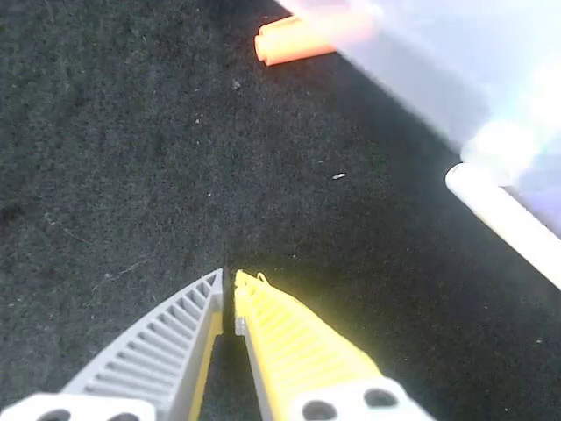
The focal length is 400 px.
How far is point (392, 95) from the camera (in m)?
0.147
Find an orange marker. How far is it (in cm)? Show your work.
Position in the image: (287, 39)
Edge pixels: (255, 46), (373, 21)
Span in pixels = sqrt((373 - 255)**2 + (46 - 21)**2) = 121 px
True span ~ 4.4 cm
Depth = focal length * true span / span in pixels = 400 * 4.4 / 121 = 14.5 cm
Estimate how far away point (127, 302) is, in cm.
13.4
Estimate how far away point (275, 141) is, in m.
0.146
